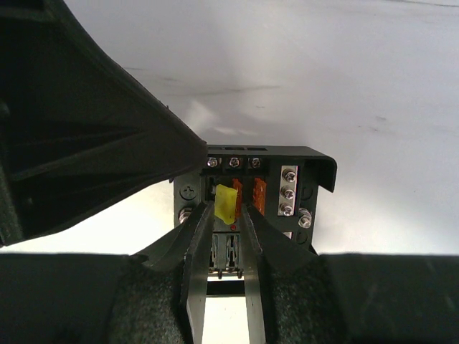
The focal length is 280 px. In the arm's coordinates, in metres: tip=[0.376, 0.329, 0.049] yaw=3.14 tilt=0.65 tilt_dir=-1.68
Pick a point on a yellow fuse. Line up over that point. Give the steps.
Yellow fuse: pixel (225, 195)
Where the gripper would land: (220, 205)
Gap right in the image ≈ 0.003 m
Gap up in the image ≈ 0.006 m
Image right, in the arm's axes = (cos(yaw), sin(yaw)) = (cos(3.14), sin(3.14)) = (-1.000, 0.002)
Image up, in the arm's axes = (-sin(yaw), cos(yaw)) = (-0.002, -1.000)
Move = gap right × image right + gap up × image up = 0.003 × (-1.000, 0.002) + 0.006 × (-0.002, -1.000) = (-0.003, -0.006) m
Target = tip + move = (0.376, 0.329) + (-0.003, -0.006) = (0.373, 0.323) m
Distance to move = √((-0.003)² + (-0.006)²) = 0.007 m
Already lined up (within 0.02 m)? 0.007 < 0.02, so yes
